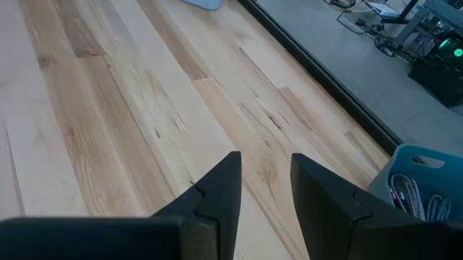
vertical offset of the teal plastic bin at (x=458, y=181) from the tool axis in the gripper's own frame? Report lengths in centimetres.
Down 15.1 centimetres
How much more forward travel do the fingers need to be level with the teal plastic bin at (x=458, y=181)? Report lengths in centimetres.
About 21.3 centimetres
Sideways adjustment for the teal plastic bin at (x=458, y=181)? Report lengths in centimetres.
Right 27.6 centimetres
